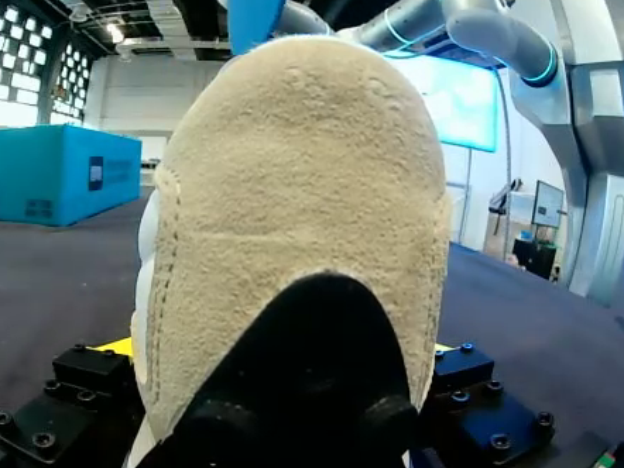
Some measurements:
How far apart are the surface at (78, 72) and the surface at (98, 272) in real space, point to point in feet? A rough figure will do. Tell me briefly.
My estimate is 24 feet.
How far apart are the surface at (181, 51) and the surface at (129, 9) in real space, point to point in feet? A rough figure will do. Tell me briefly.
My estimate is 6 feet.
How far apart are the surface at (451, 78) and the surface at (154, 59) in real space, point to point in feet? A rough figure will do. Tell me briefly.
My estimate is 21 feet.
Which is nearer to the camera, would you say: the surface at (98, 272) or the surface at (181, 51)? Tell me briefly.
That's the surface at (98, 272).
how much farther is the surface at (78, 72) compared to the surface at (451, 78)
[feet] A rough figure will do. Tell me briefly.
8 feet farther.
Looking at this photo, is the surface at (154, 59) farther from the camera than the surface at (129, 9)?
Yes
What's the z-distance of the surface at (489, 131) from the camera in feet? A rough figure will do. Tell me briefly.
It's 6 feet away.
